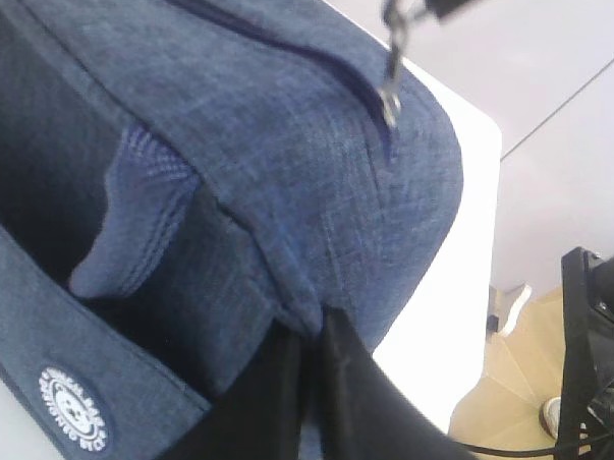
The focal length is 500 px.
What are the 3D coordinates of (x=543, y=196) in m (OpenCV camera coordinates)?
(0.570, -0.080, 1.224)

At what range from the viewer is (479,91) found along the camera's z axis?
103.3 centimetres

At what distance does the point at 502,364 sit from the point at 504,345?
66mm

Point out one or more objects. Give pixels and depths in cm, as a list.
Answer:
- black stand (593,334): 46.5 cm

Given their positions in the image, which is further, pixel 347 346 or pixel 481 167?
pixel 481 167

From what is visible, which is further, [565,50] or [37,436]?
[565,50]

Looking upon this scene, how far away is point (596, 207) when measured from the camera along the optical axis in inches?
47.56

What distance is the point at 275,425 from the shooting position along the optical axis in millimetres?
73

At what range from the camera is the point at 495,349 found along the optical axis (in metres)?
1.45

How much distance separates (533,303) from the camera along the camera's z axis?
1625mm

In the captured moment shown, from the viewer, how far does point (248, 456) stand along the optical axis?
65 millimetres

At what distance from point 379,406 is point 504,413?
1435 mm

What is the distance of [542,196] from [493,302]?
0.42 metres

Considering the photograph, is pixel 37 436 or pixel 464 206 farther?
pixel 464 206

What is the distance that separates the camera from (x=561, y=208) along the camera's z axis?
123.8 centimetres

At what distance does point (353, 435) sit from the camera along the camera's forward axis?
0.231 ft

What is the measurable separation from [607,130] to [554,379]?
0.79 metres

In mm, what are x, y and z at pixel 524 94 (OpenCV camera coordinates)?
(438, -274, 1015)
